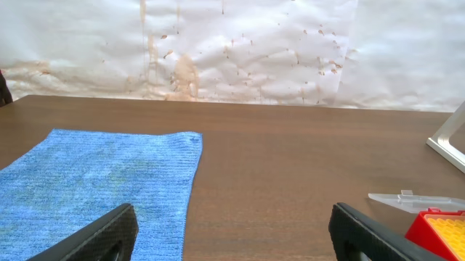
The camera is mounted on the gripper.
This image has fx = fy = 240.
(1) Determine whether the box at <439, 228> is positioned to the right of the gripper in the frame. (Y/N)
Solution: Y
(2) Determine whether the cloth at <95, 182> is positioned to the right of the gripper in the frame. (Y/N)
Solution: N
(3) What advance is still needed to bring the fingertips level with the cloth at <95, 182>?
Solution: 19.3 centimetres from the fingertips.
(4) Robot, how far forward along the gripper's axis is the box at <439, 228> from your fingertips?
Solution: Still 10.6 centimetres.
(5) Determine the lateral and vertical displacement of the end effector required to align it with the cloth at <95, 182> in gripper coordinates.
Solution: Shift 20.8 centimetres left and 14.8 centimetres down.
